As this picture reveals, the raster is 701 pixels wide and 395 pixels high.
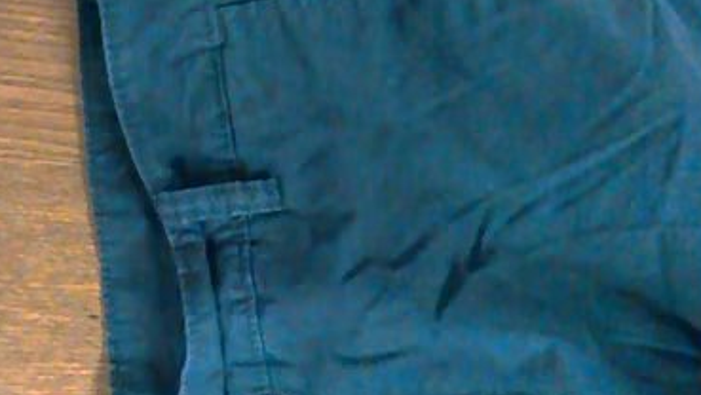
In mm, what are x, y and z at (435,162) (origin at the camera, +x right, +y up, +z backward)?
(32, 13, -245)

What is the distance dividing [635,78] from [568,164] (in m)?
0.047

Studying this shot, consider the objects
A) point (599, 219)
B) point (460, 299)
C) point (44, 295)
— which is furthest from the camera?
point (599, 219)

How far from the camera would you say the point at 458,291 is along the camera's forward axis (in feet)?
0.782

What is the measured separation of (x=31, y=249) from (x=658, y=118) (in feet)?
0.837

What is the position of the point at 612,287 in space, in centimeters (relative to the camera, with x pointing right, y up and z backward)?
(10.4, -3.7, -26.0)

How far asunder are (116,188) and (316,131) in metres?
0.076

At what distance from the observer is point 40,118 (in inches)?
8.42

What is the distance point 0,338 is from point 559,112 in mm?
230

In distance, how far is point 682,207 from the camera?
0.897ft

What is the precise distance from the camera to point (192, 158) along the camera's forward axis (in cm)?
21.3

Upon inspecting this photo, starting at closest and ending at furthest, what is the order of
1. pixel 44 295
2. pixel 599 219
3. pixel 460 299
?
pixel 44 295, pixel 460 299, pixel 599 219

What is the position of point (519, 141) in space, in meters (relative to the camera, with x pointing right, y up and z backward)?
(0.066, 0.022, -0.257)

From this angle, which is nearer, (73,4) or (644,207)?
(73,4)

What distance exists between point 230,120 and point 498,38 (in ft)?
0.363

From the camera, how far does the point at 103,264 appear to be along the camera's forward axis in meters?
0.213

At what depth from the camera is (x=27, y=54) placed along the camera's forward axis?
0.706ft

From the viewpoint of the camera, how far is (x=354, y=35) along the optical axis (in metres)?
0.235

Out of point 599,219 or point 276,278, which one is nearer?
point 276,278

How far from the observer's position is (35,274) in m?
0.206

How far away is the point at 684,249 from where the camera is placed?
0.885 ft

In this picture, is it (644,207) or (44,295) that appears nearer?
(44,295)

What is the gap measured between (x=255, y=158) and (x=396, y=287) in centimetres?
7.0
